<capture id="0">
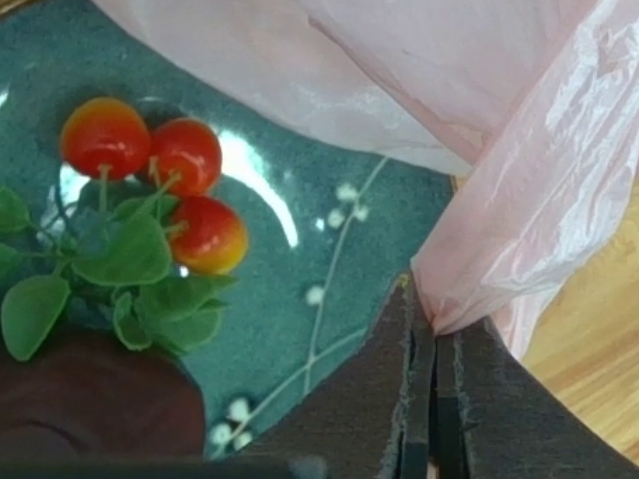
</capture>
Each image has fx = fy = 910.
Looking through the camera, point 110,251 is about eleven inches away.
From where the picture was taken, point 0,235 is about eleven inches away.
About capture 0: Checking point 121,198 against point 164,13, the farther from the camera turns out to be point 121,198.
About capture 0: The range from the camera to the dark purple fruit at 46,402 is ten inches.
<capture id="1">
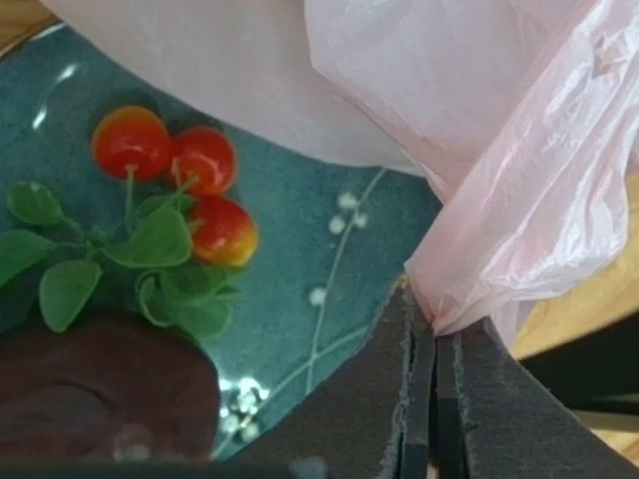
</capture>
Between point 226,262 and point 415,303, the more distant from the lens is point 226,262.
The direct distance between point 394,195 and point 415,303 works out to ten inches.
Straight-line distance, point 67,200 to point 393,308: eight inches.
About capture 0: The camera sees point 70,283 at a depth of ten inches.
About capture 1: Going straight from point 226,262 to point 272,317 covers two inches.
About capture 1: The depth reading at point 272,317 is fourteen inches.
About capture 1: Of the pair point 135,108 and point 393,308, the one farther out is point 135,108.
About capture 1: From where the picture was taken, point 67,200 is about thirteen inches away.
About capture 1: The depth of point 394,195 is fifteen inches.
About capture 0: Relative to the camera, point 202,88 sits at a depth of twelve inches.
